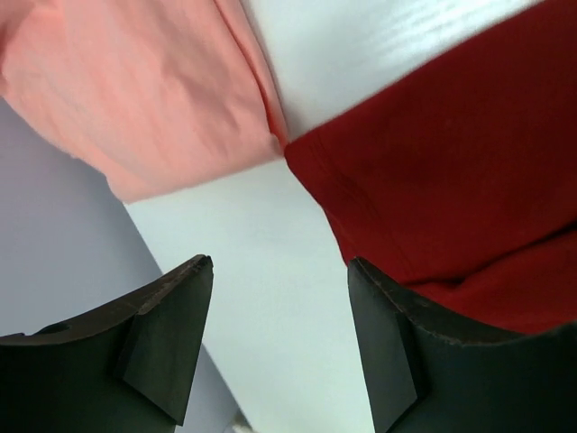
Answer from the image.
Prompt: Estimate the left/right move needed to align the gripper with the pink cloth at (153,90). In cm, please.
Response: About 6.8 centimeters to the left, I think.

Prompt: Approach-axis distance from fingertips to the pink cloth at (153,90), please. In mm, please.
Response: 93 millimeters along the approach axis.

